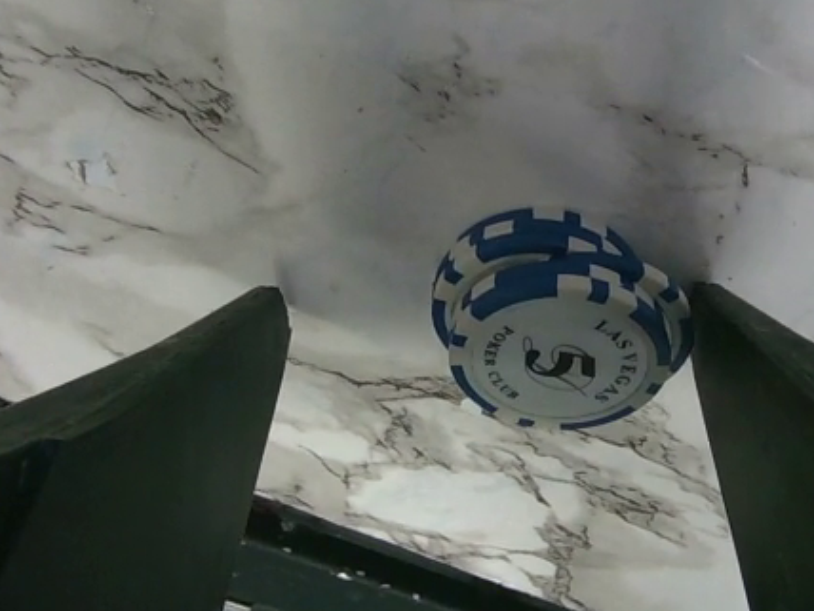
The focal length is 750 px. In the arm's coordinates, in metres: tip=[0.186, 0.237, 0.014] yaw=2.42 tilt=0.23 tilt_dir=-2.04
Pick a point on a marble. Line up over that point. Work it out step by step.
Marble: pixel (255, 21)
Going straight down, the gripper lands at: (486, 300)
Offset right in the picture ≈ -0.035 m
Offset up in the picture ≈ 0.057 m
Picture right, in the arm's axes = (cos(yaw), sin(yaw)) = (cos(2.42), sin(2.42)) = (-0.751, 0.661)
Picture up, in the arm's axes = (-sin(yaw), cos(yaw)) = (-0.661, -0.751)
Move = offset right × picture right + offset up × picture up = -0.035 × (-0.751, 0.661) + 0.057 × (-0.661, -0.751) = (-0.011, -0.066) m
Target = tip + move = (0.186, 0.237) + (-0.011, -0.066) = (0.175, 0.171) m
Distance to move = √((-0.011)² + (-0.066)²) = 0.067 m
Lined up to begin with (within 0.02 m)? 0.067 ≥ 0.02, so no
